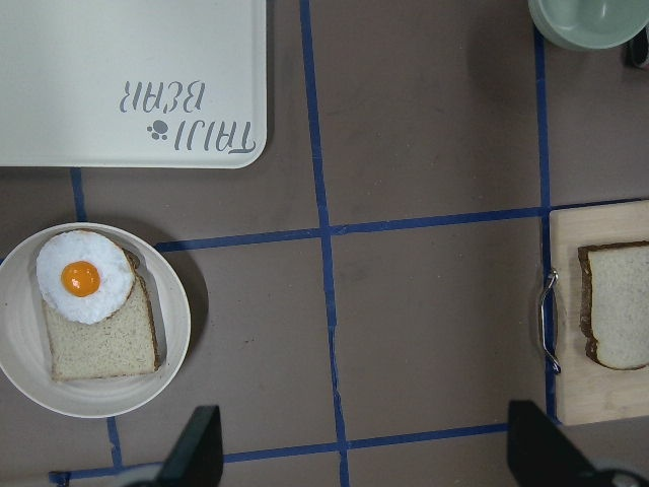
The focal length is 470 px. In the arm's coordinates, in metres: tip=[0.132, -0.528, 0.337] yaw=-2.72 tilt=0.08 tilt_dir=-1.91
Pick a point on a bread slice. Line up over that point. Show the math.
Bread slice: at (614, 324)
Where the gripper would land: (322, 281)
Offset right in the image ≈ 0.303 m
Offset up in the image ≈ -0.050 m
Image right, in the arm's axes = (cos(yaw), sin(yaw)) = (cos(-2.72), sin(-2.72)) = (-0.912, -0.409)
Image up, in the arm's axes = (-sin(yaw), cos(yaw)) = (0.409, -0.912)
Move = offset right × image right + offset up × image up = 0.303 × (-0.912, -0.409) + (-0.050) × (0.409, -0.912) = (-0.297, -0.078) m
New position = tip + move = (0.132, -0.528) + (-0.297, -0.078) = (-0.165, -0.606) m
Distance to move = √((-0.297)² + (-0.078)²) = 0.307 m
Lined up to begin with (within 0.02 m)? 0.307 ≥ 0.02, so no
